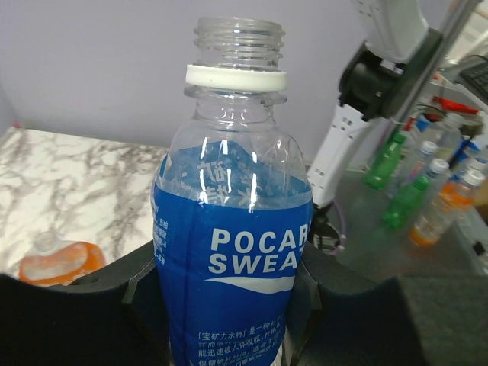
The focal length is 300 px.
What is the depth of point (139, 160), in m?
0.804
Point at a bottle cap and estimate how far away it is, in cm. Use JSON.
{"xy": [428, 148], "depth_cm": 72.4}
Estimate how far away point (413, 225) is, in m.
0.744
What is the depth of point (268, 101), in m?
0.091
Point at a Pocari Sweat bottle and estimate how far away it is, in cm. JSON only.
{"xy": [231, 202], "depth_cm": 8.0}
